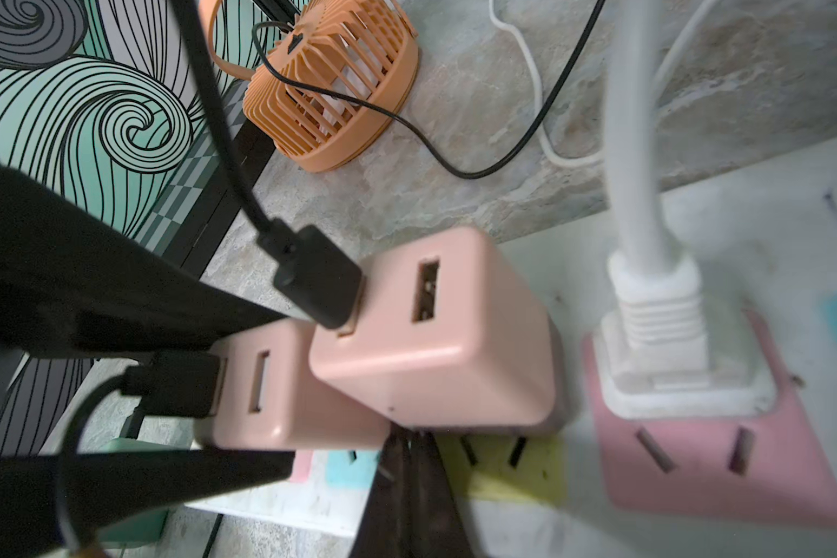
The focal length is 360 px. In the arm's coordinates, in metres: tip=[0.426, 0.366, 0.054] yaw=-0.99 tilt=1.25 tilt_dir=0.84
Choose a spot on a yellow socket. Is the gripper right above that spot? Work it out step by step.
Yellow socket: at (509, 473)
Spot straight below the gripper: (483, 480)
Offset right in the picture ≈ 0.020 m
Offset up in the picture ≈ -0.004 m
Picture right, in the arm's axes = (cos(yaw), sin(yaw)) = (cos(-0.99), sin(-0.99)) = (0.549, -0.836)
Picture up, in the arm's axes = (-sin(yaw), cos(yaw)) = (0.836, 0.549)
Move = offset right · picture right + offset up · picture up = 0.020 · (0.549, -0.836) + (-0.004) · (0.836, 0.549) = (0.008, -0.019) m
Target = tip + move = (0.426, 0.366) + (0.008, -0.019) = (0.434, 0.347) m
Length of the move = √(0.008² + (-0.019)²) = 0.021 m
Lined up (within 0.02 m)? 0.021 ≥ 0.02, so no
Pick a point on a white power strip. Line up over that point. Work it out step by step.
White power strip: at (717, 223)
Spot straight below the gripper: (483, 480)
Offset right in the picture ≈ 0.084 m
Offset up in the picture ≈ 0.039 m
Picture right, in the arm's axes = (cos(yaw), sin(yaw)) = (cos(-0.99), sin(-0.99)) = (0.549, -0.836)
Picture up, in the arm's axes = (-sin(yaw), cos(yaw)) = (0.836, 0.549)
Move = offset right · picture right + offset up · picture up = 0.084 · (0.549, -0.836) + 0.039 · (0.836, 0.549) = (0.079, -0.049) m
Target = tip + move = (0.426, 0.366) + (0.079, -0.049) = (0.505, 0.317) m
Length of the move = √(0.079² + (-0.049)²) = 0.093 m
Already lined up (within 0.02 m)? 0.093 ≥ 0.02, so no
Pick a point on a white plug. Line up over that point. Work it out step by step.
White plug: at (673, 369)
Spot straight below the gripper: (483, 480)
Offset right in the picture ≈ 0.063 m
Offset up in the picture ≈ 0.007 m
Picture right, in the arm's axes = (cos(yaw), sin(yaw)) = (cos(-0.99), sin(-0.99)) = (0.549, -0.836)
Picture up, in the arm's axes = (-sin(yaw), cos(yaw)) = (0.836, 0.549)
Move = offset right · picture right + offset up · picture up = 0.063 · (0.549, -0.836) + 0.007 · (0.836, 0.549) = (0.040, -0.049) m
Target = tip + move = (0.426, 0.366) + (0.040, -0.049) = (0.466, 0.317) m
Length of the move = √(0.040² + (-0.049)²) = 0.063 m
Already lined up (within 0.02 m)? 0.063 ≥ 0.02, so no
